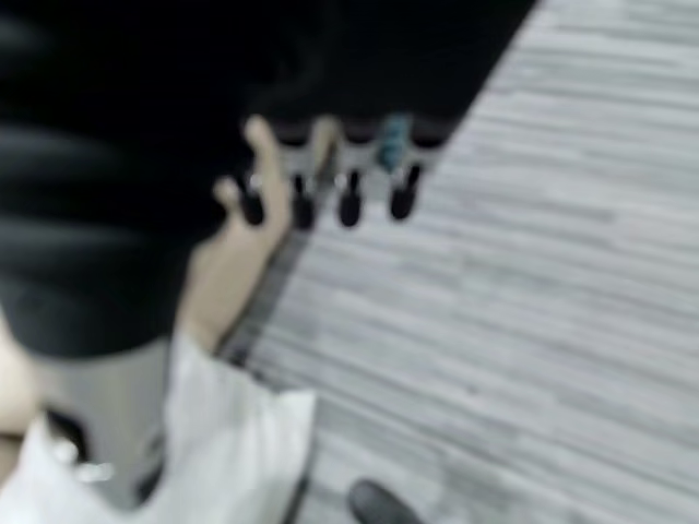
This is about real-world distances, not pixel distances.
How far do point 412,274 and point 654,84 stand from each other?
2.756ft

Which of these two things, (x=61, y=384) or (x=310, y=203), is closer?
(x=61, y=384)

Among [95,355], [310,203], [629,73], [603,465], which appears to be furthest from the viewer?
[629,73]

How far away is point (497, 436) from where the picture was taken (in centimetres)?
56.5

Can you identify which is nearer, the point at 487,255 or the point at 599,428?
the point at 599,428

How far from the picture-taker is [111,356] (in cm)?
8.2

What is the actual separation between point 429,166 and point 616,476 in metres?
0.637

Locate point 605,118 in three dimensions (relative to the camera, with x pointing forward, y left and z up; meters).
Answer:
(0.866, -0.685, 0.403)

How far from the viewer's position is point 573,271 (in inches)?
26.85

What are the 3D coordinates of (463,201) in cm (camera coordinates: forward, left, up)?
(83.1, -31.4, 18.6)

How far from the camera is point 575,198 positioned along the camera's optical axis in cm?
77.0

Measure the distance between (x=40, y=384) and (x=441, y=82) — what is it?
11.2 centimetres

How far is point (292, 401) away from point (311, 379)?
8.7 centimetres

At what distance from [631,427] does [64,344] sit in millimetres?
722

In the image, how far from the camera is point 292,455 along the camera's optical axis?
0.553m

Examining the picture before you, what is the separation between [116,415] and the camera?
3.60 inches

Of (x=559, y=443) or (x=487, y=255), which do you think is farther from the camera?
(x=487, y=255)

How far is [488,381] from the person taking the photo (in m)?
0.609

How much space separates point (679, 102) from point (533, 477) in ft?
3.204

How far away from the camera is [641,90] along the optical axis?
0.885 meters

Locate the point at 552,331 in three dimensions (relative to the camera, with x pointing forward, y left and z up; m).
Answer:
(0.631, -0.399, -0.096)

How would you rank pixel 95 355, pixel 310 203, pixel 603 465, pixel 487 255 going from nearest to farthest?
pixel 95 355, pixel 310 203, pixel 603 465, pixel 487 255

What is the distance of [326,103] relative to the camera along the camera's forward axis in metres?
0.068
